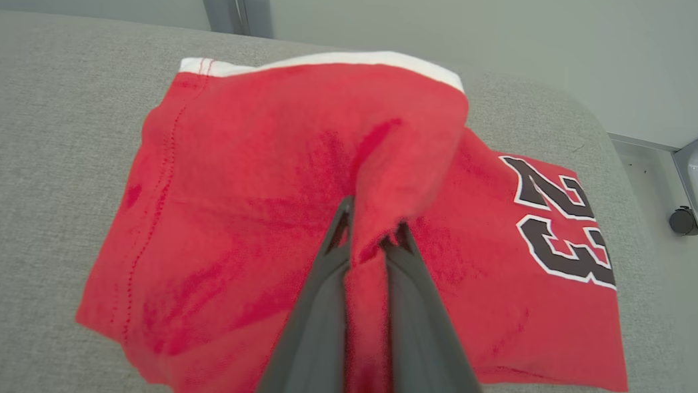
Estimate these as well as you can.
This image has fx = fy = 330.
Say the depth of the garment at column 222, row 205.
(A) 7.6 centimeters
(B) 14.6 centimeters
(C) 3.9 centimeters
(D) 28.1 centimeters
B

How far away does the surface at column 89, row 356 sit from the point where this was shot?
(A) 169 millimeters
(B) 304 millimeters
A

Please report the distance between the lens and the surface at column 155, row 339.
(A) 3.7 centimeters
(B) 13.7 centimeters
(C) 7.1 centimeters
B

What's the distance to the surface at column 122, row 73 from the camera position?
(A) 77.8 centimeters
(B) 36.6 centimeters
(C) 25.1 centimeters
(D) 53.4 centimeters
C

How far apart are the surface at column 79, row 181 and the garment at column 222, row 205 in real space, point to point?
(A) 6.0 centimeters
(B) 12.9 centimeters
B

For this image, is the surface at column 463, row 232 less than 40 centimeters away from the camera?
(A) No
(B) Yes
B

